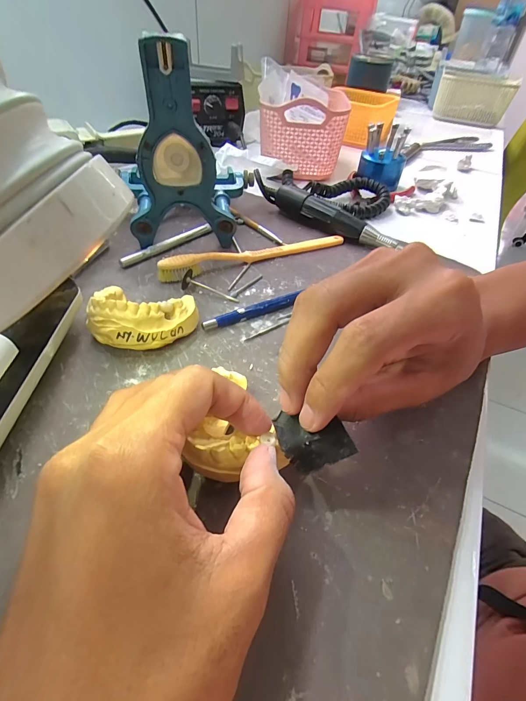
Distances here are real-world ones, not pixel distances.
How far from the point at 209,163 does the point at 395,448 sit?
24.6 cm

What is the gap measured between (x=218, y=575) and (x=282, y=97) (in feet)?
1.938

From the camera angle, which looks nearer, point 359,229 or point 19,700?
point 19,700

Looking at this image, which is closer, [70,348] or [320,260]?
[70,348]

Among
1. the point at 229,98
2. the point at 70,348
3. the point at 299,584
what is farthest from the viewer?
the point at 229,98

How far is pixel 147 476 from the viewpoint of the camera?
9.4 cm

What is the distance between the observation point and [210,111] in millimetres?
528

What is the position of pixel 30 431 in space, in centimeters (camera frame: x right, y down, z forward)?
(-12.3, 4.3, 18.0)

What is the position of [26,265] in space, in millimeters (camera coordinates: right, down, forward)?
(-55, -20, 79)

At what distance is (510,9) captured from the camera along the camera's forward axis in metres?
1.375

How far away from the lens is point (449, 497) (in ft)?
0.560

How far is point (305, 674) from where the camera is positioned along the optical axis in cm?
12.2

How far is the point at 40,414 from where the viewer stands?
0.616ft

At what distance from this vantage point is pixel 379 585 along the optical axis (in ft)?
0.467

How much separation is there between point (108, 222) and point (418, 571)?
0.584ft

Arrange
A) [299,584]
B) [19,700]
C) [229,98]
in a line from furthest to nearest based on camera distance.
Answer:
[229,98] > [299,584] > [19,700]

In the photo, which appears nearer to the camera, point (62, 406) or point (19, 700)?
point (19, 700)

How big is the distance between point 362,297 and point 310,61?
4.189 ft

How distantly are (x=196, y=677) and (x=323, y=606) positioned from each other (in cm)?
7.0

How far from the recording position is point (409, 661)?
0.412ft

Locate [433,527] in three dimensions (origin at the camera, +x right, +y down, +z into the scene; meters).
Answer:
(0.080, 0.083, 0.160)

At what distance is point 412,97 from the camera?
1.135m
